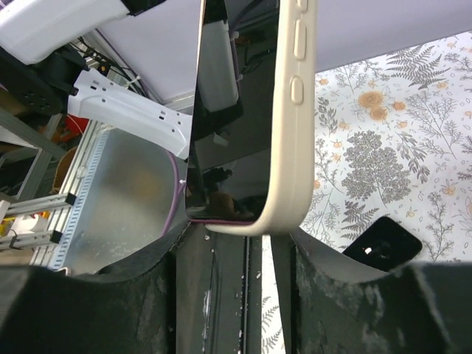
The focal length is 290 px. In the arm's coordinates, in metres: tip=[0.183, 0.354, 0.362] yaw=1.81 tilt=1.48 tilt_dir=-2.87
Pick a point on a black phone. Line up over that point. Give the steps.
Black phone: pixel (386, 246)
Spot straight below the gripper: (235, 217)
Error right in the image ≈ 0.106 m
Error up in the image ≈ 0.092 m (measured in the arm's xy plane; from this camera angle, the point appears below the landing spot)
Image right, in the arm's axes = (cos(yaw), sin(yaw)) = (cos(1.81), sin(1.81)) = (-0.237, 0.972)
Image up, in the arm's axes = (-sin(yaw), cos(yaw)) = (-0.972, -0.237)
Move = error right · image right + error up · image up = 0.106 · (-0.237, 0.972) + 0.092 · (-0.972, -0.237) = (-0.115, 0.081) m
Goal = tip + move = (0.183, 0.354) + (-0.115, 0.081) = (0.068, 0.435) m
Length of the move = √((-0.115)² + 0.081²) = 0.141 m
Lined up before the move (within 0.02 m)? 0.141 ≥ 0.02, so no
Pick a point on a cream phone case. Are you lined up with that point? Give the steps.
Cream phone case: pixel (292, 155)
Spot straight below the gripper: (235, 217)
Error right in the image ≈ 0.042 m
Error up in the image ≈ -0.025 m (measured in the arm's xy plane; from this camera angle, the point appears above the landing spot)
Image right, in the arm's axes = (cos(yaw), sin(yaw)) = (cos(1.81), sin(1.81)) = (-0.237, 0.972)
Image up, in the arm's axes = (-sin(yaw), cos(yaw)) = (-0.972, -0.237)
Move = error right · image right + error up · image up = 0.042 · (-0.237, 0.972) + (-0.025) · (-0.972, -0.237) = (0.014, 0.047) m
Goal = tip + move = (0.183, 0.354) + (0.014, 0.047) = (0.197, 0.401) m
Length of the move = √(0.014² + 0.047²) = 0.049 m
Lined up (within 0.02 m)? 0.049 ≥ 0.02, so no
